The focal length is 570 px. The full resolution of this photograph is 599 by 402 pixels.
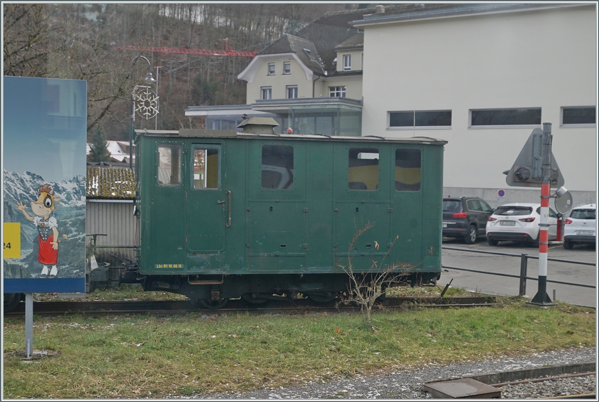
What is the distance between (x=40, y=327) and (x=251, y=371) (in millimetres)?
3783

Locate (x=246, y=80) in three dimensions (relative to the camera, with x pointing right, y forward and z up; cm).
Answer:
(-495, 5306, 1123)

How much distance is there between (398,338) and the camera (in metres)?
7.96

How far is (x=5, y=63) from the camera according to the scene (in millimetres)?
14102

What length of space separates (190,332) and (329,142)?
13.0 ft

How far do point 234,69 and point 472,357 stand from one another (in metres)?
62.8

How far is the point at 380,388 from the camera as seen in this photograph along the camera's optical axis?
618 cm

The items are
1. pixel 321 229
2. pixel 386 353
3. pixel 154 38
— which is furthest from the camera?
pixel 154 38

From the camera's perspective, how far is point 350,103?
32750mm

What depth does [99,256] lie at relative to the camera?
38.7 feet

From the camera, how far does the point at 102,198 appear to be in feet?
39.0

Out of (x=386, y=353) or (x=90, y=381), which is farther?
(x=386, y=353)

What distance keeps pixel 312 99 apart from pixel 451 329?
86.0 ft

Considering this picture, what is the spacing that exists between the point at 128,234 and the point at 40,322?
3689mm

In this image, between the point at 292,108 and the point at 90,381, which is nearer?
the point at 90,381

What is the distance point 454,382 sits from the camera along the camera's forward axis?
6.18 metres

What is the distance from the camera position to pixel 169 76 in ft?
216

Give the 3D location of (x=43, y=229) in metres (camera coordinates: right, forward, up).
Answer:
(-2.96, 6.59, -0.33)

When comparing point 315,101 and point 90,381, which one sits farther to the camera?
point 315,101

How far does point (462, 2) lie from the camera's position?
1728 centimetres

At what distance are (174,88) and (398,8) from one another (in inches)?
1142

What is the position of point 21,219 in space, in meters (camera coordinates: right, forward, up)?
(-3.18, 6.50, -0.21)

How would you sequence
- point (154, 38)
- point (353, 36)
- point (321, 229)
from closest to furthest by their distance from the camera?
point (321, 229) < point (353, 36) < point (154, 38)
